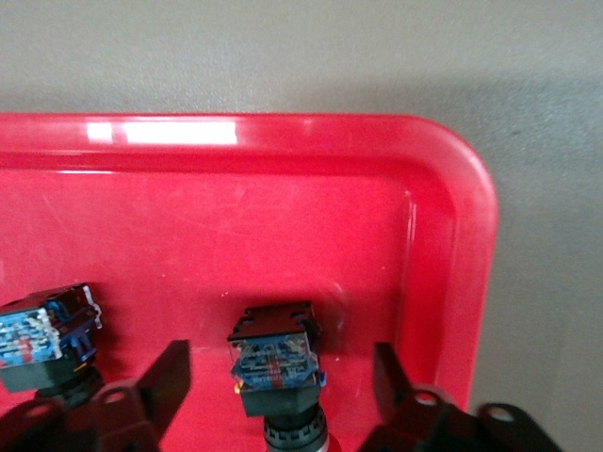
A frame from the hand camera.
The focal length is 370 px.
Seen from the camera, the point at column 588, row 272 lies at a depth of fifteen centimetres.
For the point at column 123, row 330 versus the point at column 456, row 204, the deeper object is the point at column 123, row 330.
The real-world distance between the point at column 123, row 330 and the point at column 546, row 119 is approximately twenty-one centimetres.
